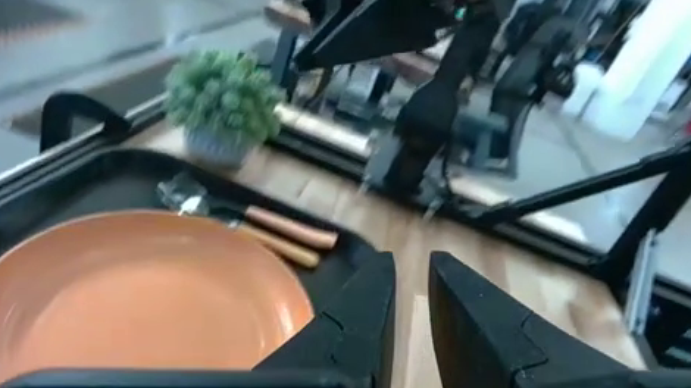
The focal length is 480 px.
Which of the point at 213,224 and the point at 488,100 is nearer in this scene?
the point at 213,224

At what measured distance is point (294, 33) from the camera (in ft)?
5.22

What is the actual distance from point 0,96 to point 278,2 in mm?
1456

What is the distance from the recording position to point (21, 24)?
9.526ft

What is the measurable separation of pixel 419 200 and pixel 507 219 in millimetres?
139

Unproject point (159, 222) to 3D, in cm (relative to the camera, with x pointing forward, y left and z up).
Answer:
(47.5, 18.1, -2.8)

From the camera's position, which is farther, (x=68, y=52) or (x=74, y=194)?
(x=68, y=52)

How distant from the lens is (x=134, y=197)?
1.763 ft

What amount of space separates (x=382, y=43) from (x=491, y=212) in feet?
1.55

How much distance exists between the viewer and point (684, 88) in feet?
12.88

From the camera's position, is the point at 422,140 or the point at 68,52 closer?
the point at 422,140

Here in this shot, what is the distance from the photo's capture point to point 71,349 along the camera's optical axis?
1.191 feet

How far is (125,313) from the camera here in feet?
1.32

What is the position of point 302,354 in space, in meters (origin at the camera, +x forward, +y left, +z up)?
(0.061, 0.005, -0.021)

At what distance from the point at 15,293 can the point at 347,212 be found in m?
0.39

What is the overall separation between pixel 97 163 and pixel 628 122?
465.2cm

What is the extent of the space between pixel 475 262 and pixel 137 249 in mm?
431

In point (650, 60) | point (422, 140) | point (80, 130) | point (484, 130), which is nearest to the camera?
point (80, 130)

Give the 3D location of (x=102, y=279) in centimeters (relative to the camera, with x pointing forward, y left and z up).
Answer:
(42.4, 21.1, -7.5)

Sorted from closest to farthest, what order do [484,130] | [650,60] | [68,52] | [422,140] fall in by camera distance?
[422,140] → [484,130] → [68,52] → [650,60]

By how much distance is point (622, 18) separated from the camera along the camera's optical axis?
398.5 centimetres

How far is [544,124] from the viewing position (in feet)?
14.20

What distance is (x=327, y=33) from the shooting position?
333 millimetres
